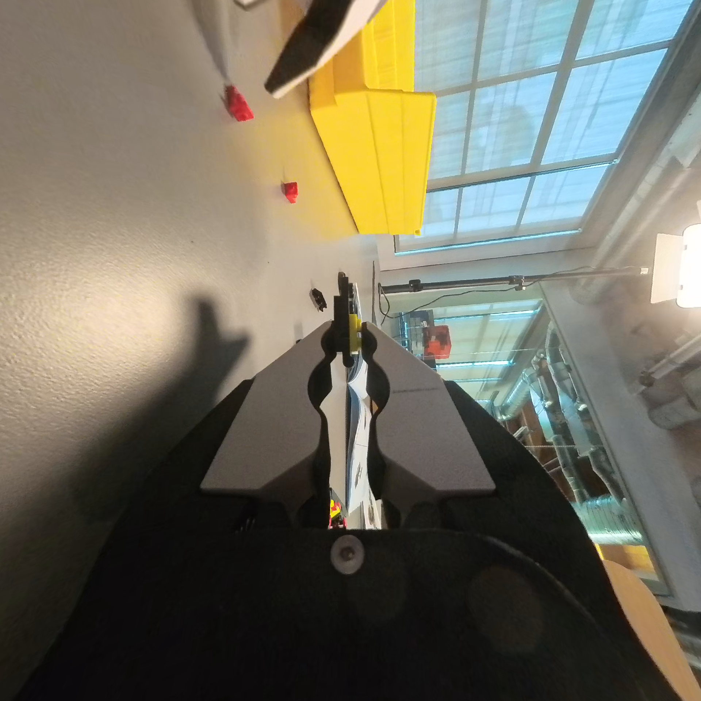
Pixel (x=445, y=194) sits 3.045 meters from the camera.
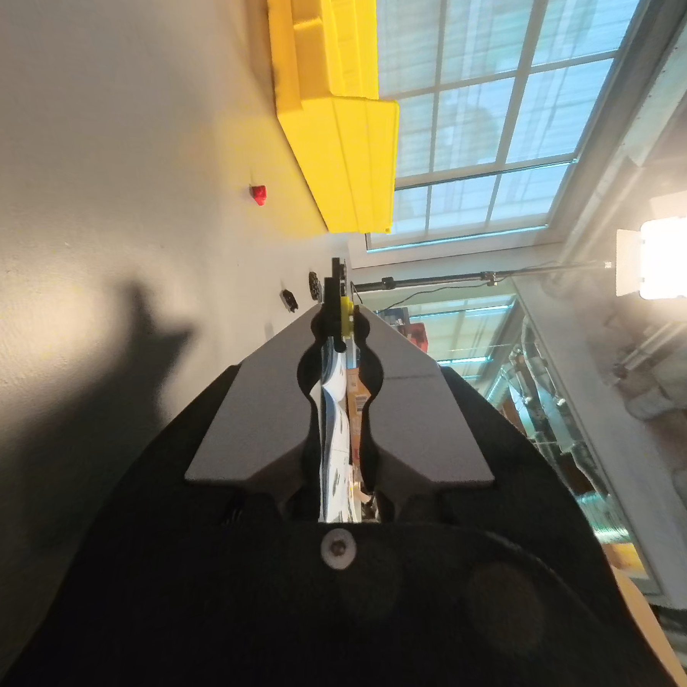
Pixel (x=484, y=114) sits 2.580 meters from the camera.
